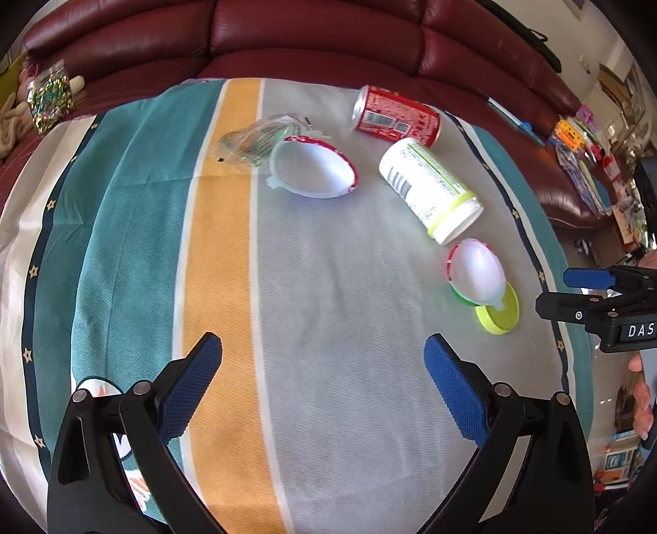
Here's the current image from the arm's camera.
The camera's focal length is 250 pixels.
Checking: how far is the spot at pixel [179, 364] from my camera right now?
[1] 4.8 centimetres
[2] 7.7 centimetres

2

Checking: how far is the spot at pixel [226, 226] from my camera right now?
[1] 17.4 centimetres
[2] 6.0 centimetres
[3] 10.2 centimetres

1

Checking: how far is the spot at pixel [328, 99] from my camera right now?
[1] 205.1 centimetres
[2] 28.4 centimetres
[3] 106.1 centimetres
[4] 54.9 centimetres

2

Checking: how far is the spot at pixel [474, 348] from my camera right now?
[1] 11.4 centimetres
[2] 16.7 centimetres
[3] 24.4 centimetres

2

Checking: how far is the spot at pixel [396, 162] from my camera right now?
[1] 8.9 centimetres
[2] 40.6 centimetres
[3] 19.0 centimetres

3

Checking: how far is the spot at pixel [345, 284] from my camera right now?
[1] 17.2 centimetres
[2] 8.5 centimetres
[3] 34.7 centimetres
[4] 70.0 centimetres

1

